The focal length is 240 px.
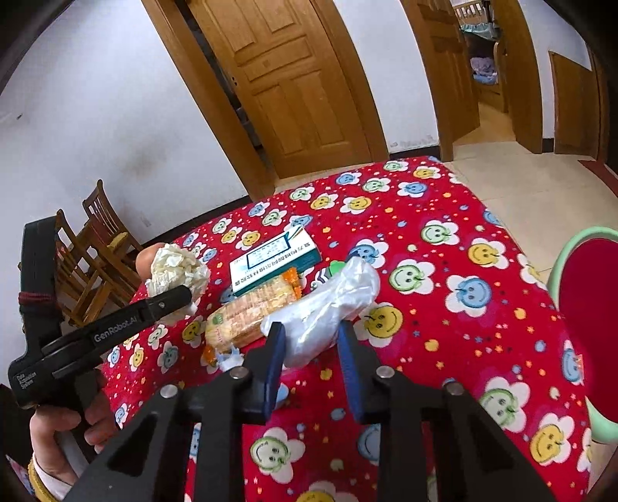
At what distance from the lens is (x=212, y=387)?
0.217 feet

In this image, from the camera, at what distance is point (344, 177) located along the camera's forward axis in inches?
12.97

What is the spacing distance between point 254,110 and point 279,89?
26.7 centimetres

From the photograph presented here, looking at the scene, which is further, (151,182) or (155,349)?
(151,182)

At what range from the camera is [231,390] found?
0.07m

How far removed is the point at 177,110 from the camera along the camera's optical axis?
1087mm

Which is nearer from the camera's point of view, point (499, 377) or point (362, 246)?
point (499, 377)

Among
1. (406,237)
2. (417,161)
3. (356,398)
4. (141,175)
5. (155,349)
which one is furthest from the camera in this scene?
(141,175)

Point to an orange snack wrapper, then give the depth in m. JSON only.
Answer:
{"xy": [251, 311], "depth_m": 0.188}

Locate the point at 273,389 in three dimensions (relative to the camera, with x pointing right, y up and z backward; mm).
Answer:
(-13, -44, -77)

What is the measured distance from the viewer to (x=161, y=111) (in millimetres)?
1077

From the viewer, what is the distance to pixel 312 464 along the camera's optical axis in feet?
0.36

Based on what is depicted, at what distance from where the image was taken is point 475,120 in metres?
1.41

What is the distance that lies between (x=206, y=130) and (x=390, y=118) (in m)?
1.13

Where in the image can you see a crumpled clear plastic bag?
(328, 309)

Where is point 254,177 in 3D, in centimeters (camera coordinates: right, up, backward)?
(-38.5, 64.1, -154.6)

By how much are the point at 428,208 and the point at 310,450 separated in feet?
0.80

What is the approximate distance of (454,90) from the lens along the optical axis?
1.15 metres

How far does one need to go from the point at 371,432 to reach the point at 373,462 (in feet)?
0.07
